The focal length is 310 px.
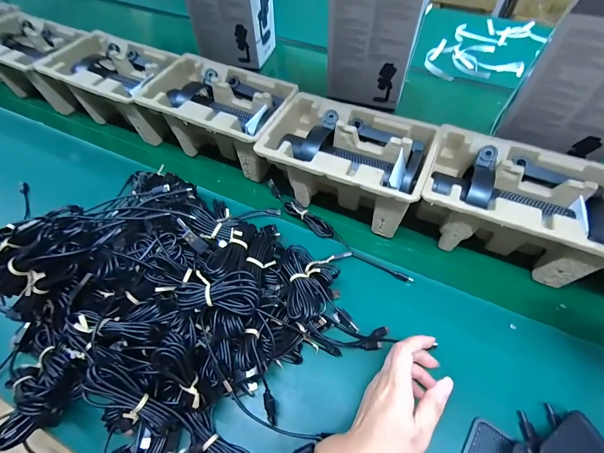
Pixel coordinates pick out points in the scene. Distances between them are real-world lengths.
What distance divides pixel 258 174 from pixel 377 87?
303 millimetres

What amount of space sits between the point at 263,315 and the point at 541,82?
0.48m

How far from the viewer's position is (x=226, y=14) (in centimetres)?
64.1

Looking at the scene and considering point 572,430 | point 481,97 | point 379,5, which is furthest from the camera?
point 481,97

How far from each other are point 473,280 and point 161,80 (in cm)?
58.4

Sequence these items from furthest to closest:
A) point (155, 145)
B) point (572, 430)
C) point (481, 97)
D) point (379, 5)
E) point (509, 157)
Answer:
point (481, 97) > point (155, 145) > point (379, 5) > point (509, 157) > point (572, 430)

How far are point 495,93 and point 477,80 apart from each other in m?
0.05

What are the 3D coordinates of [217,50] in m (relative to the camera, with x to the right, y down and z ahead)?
(-0.192, -0.398, 0.694)

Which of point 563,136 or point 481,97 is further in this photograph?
point 481,97

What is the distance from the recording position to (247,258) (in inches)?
13.91

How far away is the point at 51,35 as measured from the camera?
24.90 inches

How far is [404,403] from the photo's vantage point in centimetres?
27.4

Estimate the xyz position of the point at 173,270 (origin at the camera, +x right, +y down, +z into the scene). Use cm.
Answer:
(-13.6, 4.6, 32.4)

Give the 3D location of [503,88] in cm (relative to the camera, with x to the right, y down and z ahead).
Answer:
(43.1, -29.5, 65.5)

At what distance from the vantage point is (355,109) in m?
0.46

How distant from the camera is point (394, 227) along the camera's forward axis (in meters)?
0.44

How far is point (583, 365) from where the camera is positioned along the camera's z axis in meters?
0.35

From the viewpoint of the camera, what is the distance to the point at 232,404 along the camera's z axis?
0.34 m

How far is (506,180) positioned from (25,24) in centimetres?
92.8

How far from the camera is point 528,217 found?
1.138 ft

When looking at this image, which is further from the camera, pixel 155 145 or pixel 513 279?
pixel 155 145

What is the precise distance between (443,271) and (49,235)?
481 mm

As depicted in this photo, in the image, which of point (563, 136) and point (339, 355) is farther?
point (563, 136)
